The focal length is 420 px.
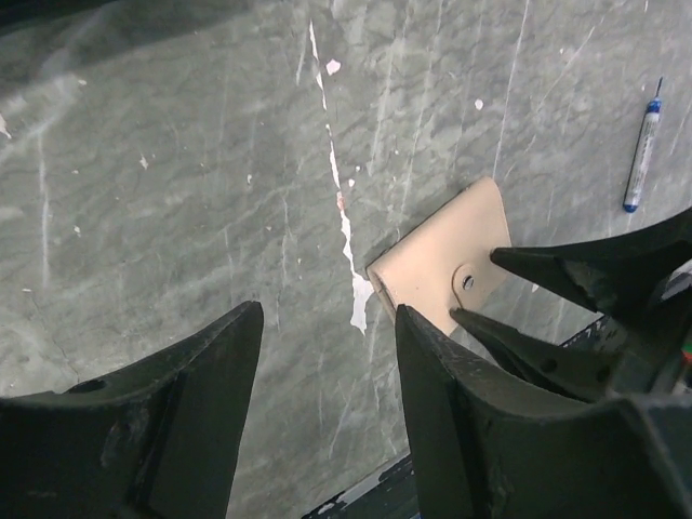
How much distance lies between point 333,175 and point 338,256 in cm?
4.5

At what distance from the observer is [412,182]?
0.259 metres

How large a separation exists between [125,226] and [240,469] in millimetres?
145

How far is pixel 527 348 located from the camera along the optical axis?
0.215m

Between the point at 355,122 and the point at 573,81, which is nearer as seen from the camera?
the point at 355,122

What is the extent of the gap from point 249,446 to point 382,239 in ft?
0.457

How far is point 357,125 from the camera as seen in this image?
231 mm

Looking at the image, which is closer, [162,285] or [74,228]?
[74,228]

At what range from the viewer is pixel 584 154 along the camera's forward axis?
0.353m

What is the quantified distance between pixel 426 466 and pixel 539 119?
29.4cm

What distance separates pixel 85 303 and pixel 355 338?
144mm

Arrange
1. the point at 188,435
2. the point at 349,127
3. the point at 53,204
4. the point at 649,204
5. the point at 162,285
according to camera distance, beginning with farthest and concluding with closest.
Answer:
the point at 649,204
the point at 349,127
the point at 162,285
the point at 53,204
the point at 188,435

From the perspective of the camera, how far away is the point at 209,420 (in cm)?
9.4

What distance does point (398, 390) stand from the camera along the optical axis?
0.941 feet

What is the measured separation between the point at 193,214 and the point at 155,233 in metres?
0.018

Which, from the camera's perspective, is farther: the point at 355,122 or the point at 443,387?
the point at 355,122

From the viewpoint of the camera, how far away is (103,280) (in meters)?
0.179

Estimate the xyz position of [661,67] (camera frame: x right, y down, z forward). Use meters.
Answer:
(0.298, -0.184, 0.395)

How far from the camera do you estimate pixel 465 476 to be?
0.222 ft

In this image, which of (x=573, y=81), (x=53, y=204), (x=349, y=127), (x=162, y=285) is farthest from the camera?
(x=573, y=81)

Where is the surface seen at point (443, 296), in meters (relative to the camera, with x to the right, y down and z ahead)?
(0.062, 0.022, 0.266)

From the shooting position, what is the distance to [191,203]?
0.631 ft

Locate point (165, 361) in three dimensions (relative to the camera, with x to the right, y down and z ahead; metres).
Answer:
(-0.038, 0.021, 0.089)
